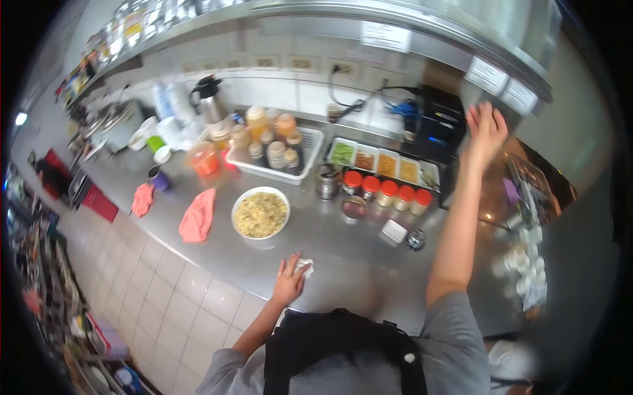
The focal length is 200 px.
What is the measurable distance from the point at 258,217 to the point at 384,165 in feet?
1.73

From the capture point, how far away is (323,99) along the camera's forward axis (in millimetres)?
735

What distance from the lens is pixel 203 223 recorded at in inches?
27.15

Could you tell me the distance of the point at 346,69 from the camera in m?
0.60

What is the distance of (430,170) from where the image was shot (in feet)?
2.56

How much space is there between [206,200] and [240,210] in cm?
22.3

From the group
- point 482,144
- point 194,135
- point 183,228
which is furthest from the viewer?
point 194,135

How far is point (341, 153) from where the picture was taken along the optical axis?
78.7 centimetres

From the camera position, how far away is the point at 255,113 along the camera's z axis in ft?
2.42

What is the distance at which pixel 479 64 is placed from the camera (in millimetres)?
207

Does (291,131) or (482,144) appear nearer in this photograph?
(482,144)

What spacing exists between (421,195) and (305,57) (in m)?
0.67

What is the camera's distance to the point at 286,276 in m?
0.56

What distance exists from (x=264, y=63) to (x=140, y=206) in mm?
866

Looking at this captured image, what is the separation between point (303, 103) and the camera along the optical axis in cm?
78.5

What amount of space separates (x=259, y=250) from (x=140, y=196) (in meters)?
0.70

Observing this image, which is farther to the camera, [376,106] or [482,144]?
[376,106]

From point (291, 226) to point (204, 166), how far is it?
50.4 centimetres

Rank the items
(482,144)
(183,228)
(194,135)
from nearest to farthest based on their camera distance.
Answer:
(482,144)
(183,228)
(194,135)

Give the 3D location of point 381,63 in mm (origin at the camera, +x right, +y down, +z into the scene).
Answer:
(211, -429, 538)

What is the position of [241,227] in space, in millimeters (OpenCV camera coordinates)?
(-255, 111, 643)

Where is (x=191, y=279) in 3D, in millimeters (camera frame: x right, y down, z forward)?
(-1094, 738, 1404)
